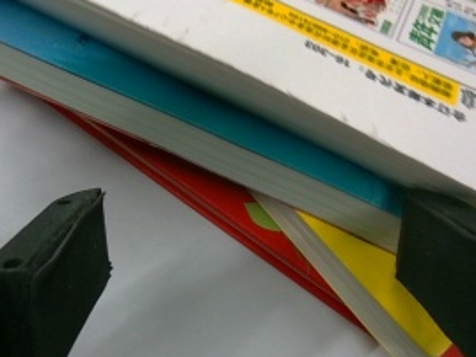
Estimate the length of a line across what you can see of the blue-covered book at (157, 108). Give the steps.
Actual span ≈ 2.2 cm
Edges: (142, 139), (173, 77)
Span in pixels = sqrt((173 - 142)^2 + (139 - 77)^2) = 69 px
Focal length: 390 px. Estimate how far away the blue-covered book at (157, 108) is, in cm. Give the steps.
Depth = focal length * actual span / span in pixels = 390 * 2.2 / 69 = 12.4 cm
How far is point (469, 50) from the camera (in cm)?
10.1
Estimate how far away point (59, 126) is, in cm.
15.5
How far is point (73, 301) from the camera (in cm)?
7.2
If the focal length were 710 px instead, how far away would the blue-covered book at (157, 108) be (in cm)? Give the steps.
Depth = focal length * actual span / span in pixels = 710 * 2.2 / 69 = 22.6 cm
